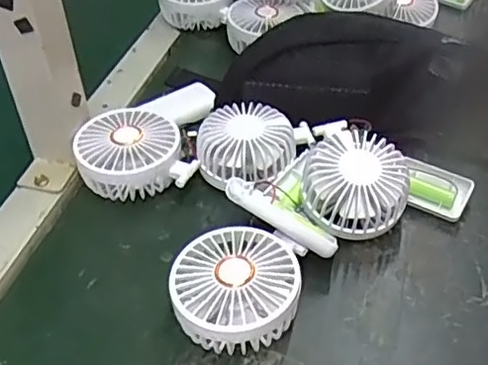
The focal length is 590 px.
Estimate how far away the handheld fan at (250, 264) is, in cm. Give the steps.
Endpoints: (292, 211), (201, 348)
Real size ≈ 11.9 cm
Size in the image = √((292 − 201)² + (348 − 211)²) = 164 px
Distance = focal length × real size ÷ size in the image = 590 × 11.9 ÷ 164 = 42.8 cm
